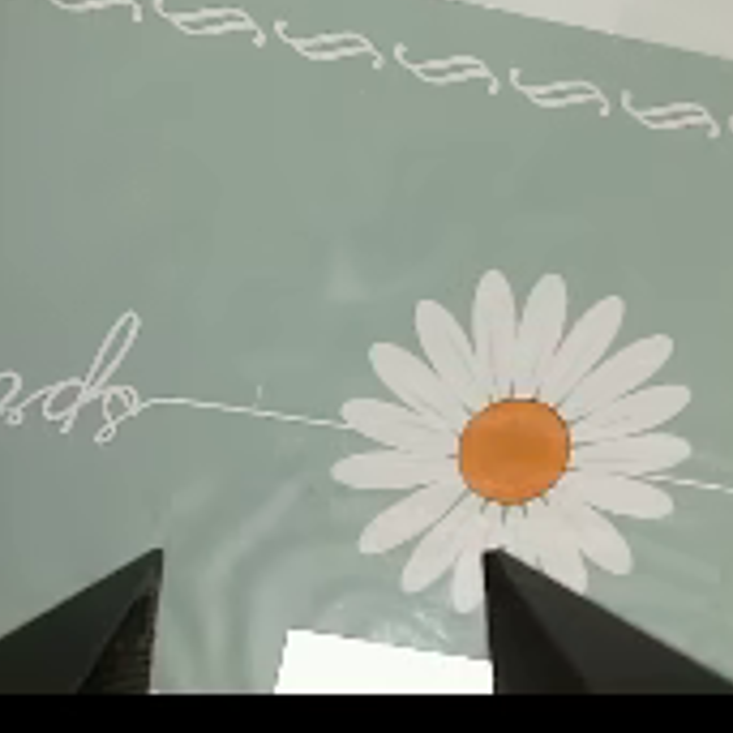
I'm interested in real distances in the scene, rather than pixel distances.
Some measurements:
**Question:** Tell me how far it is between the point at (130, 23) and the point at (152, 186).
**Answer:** 48 millimetres

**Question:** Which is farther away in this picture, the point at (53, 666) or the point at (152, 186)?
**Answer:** the point at (152, 186)

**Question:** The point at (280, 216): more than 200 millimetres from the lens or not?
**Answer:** yes

